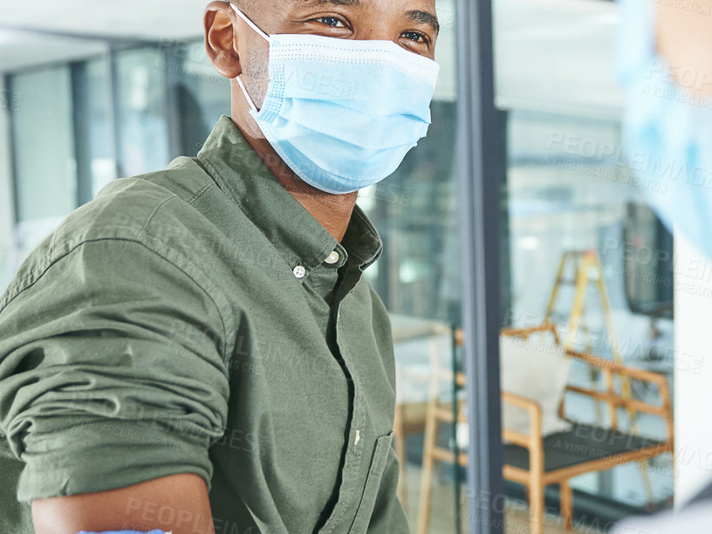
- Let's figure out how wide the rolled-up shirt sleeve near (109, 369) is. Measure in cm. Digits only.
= 17.0
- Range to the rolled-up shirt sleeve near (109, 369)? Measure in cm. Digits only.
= 66.3
